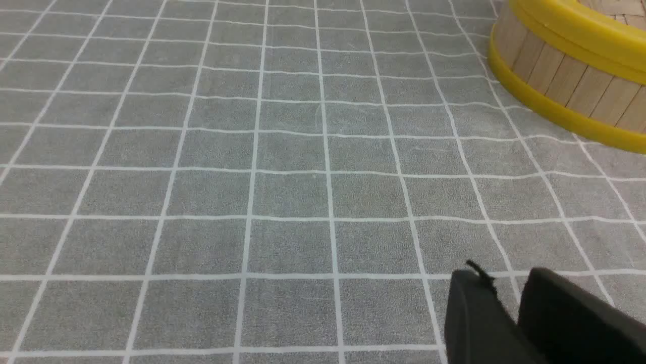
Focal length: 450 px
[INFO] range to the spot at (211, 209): 25 centimetres
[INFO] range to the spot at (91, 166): 27 centimetres
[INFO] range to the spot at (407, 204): 27 centimetres
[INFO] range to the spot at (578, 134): 33 centimetres
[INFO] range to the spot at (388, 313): 21 centimetres
